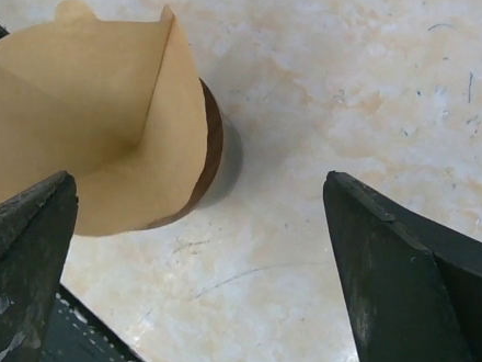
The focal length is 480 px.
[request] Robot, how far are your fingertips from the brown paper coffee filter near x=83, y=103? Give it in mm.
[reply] It's 94 millimetres.
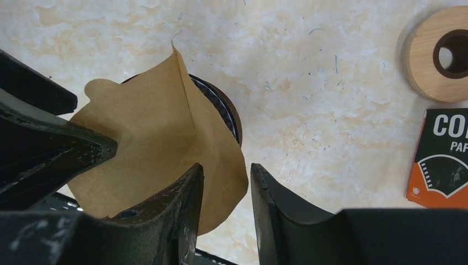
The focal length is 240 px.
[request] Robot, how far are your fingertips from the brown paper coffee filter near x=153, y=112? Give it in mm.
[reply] It's 55 millimetres.
